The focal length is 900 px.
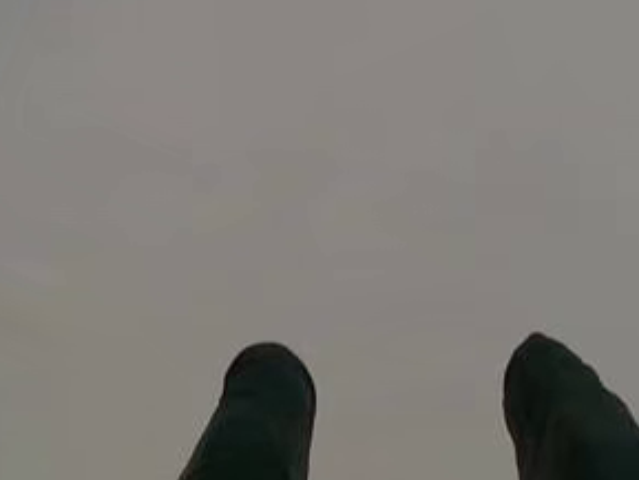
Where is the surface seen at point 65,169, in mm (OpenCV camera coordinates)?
(-111, -31, 398)

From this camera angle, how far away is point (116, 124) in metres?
0.408

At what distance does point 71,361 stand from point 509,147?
0.644 ft

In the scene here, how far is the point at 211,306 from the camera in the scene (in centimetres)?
35.4

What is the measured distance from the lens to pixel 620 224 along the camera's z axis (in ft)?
1.147

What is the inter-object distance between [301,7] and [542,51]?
11.7 centimetres

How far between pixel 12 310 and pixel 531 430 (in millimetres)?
308

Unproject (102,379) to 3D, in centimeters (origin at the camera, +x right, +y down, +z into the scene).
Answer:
(-8.2, 5.3, 34.3)

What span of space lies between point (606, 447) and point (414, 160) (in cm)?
30.3

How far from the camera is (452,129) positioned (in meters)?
0.384

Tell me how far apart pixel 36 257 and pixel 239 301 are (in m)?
0.090

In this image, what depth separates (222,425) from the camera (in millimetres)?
84

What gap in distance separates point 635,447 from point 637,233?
28.4 centimetres

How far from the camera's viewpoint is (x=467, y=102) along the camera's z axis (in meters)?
0.390

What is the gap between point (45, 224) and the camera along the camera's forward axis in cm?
38.4

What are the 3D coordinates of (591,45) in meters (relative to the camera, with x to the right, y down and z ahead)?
(0.122, -0.087, 0.398)

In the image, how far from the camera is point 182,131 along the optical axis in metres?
0.401

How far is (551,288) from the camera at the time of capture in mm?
339
